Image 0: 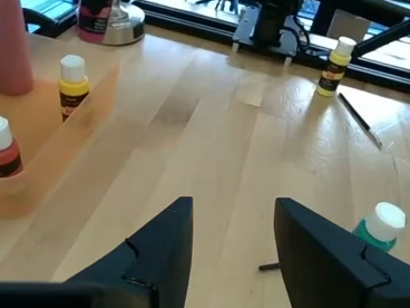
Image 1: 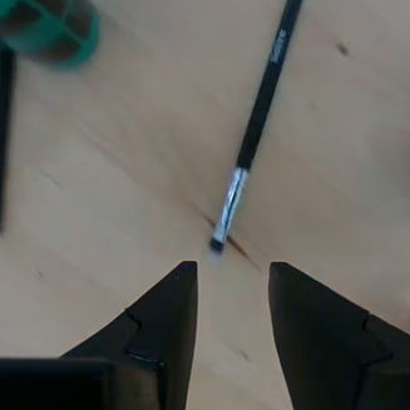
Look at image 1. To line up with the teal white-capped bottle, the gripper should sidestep left.
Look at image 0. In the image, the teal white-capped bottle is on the right.
